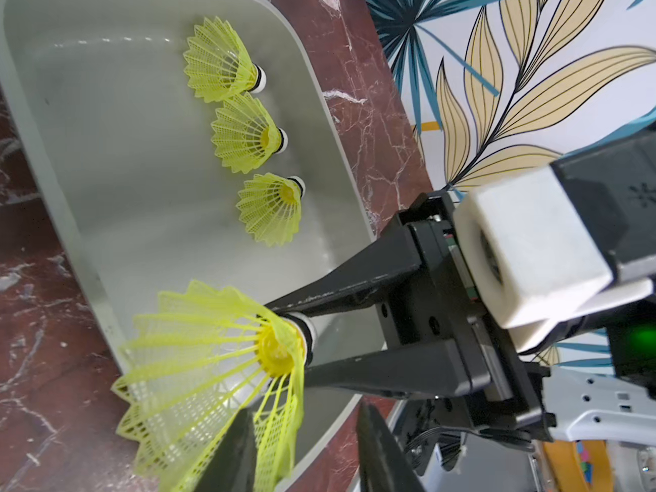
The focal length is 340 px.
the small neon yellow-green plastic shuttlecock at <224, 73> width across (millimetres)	61
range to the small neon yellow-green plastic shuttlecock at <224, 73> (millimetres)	321
